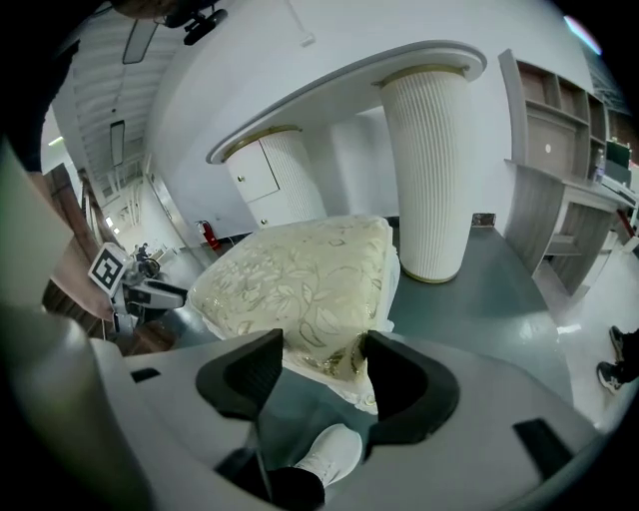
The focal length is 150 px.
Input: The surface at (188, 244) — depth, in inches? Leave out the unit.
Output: 98.3
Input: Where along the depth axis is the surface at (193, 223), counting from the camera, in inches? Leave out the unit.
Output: 74.8
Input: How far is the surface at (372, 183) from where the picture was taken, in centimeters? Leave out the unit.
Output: 81.2
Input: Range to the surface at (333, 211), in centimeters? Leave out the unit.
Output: 102.6
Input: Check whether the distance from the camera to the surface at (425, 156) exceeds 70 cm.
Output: No
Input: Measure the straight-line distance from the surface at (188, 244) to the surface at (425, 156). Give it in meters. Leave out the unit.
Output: 3.697
